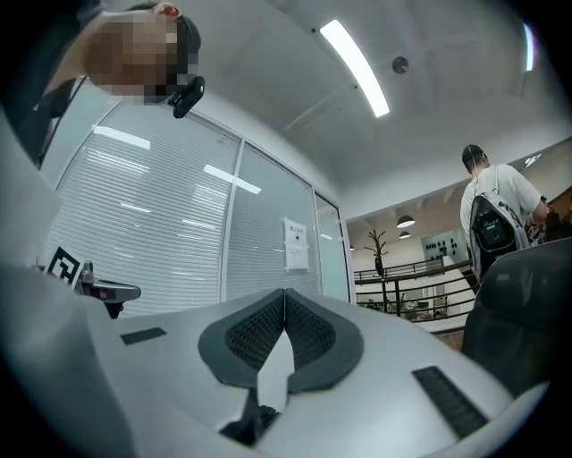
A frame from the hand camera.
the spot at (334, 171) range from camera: 2.55 meters
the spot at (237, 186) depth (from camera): 0.92 meters
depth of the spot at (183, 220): 0.64 meters
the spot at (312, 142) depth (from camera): 2.22 meters
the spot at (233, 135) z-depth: 1.00 meters
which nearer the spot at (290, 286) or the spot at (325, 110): The spot at (290, 286)
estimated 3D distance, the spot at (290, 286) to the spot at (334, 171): 2.39 meters
